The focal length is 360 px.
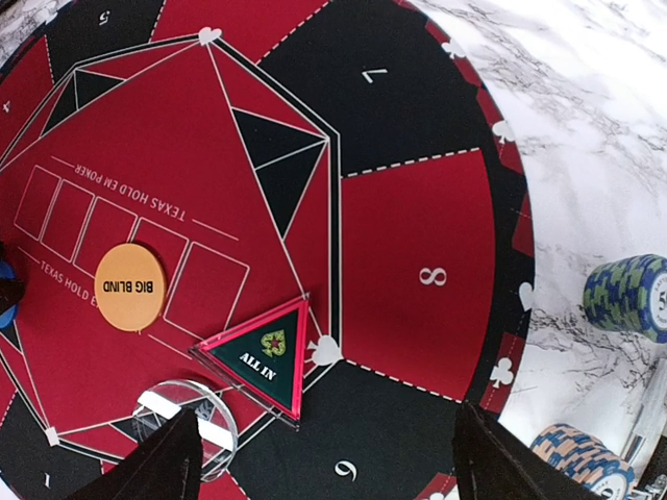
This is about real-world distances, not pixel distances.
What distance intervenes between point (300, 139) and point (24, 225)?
0.203 metres

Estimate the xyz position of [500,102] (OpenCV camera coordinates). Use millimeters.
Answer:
(104, -86, 184)

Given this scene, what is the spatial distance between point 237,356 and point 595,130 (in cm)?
25.6

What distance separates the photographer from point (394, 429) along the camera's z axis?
0.544 feet

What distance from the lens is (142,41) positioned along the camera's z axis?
7.91 inches

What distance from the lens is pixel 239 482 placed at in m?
0.166

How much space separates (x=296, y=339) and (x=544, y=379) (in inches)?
5.49

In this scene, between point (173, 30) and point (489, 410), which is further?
point (173, 30)

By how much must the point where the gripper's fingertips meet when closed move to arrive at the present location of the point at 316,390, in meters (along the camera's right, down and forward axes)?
(-0.005, 0.019, 0.077)

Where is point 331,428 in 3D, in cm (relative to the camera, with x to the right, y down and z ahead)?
(0.4, 9.2, 16.8)

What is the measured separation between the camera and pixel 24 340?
18.3 cm

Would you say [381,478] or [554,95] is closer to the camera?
[381,478]

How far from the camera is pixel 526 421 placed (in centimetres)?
16.4

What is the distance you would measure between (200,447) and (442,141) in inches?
7.00

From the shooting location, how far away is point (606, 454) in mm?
114

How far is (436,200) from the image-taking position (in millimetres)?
177

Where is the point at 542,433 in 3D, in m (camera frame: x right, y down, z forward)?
(0.125, 0.107, 0.161)

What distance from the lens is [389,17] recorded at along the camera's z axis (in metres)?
0.192

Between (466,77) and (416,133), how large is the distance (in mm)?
52

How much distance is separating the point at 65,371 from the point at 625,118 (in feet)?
1.357

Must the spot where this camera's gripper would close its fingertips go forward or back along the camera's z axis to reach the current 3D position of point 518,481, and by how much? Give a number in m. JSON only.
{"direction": "back", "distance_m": 0.038}

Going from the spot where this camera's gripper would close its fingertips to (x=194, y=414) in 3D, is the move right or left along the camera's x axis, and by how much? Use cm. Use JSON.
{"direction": "left", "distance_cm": 3.8}

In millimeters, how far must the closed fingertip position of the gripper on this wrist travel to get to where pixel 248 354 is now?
86

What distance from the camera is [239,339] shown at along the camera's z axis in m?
0.172

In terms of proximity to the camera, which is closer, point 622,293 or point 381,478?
point 622,293
